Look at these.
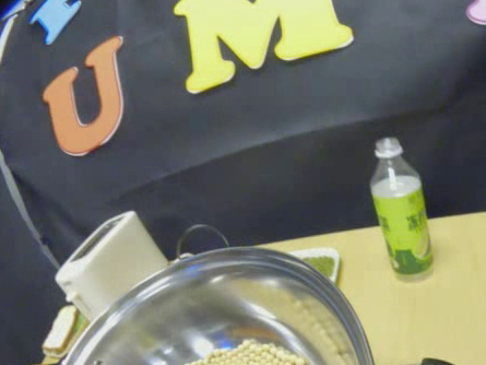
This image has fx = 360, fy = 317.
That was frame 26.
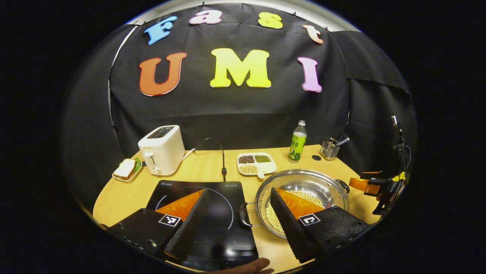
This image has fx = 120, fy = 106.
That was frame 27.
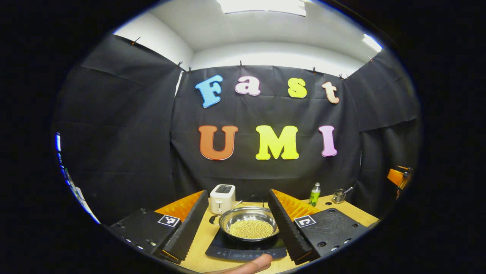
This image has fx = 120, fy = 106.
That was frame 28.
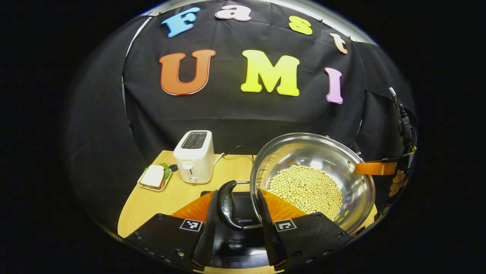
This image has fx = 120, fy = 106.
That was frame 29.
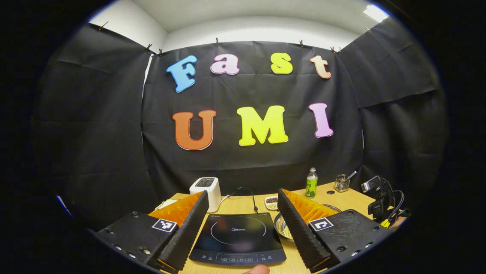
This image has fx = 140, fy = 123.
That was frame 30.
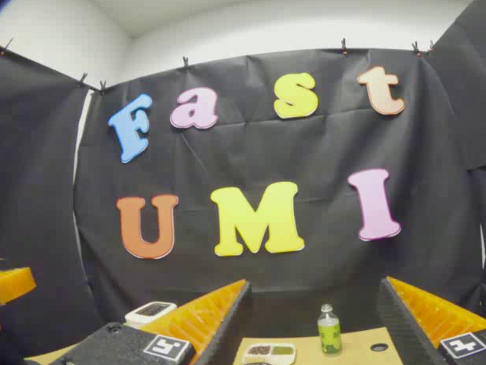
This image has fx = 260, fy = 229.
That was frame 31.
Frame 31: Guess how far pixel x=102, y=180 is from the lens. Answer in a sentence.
The camera is 104.7 cm from pixel x=102, y=180.
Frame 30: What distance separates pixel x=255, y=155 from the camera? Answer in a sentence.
I'd estimate 92.2 cm.
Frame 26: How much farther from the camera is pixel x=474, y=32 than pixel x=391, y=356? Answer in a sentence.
My estimate is 18.5 cm.
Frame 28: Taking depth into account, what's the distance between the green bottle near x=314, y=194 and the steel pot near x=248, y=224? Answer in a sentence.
That's roughly 44.2 cm.
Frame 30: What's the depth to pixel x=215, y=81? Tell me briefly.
93.8 cm from the camera.
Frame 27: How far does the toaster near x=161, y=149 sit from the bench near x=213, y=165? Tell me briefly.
About 22.7 cm, straight-line.
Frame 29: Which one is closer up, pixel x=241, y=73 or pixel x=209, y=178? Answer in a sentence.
Pixel x=209, y=178 is nearer the lens.
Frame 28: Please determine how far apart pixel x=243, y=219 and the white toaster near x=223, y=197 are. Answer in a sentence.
I'd say 17.2 cm.
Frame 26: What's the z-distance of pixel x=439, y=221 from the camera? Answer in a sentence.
I'd say 52.5 cm.
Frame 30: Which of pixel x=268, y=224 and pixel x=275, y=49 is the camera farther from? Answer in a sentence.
I think pixel x=275, y=49.
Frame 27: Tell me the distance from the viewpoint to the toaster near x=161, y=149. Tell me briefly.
Around 34.8 cm.
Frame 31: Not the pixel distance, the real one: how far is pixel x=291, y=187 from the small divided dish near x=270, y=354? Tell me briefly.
Just about 70.6 cm.
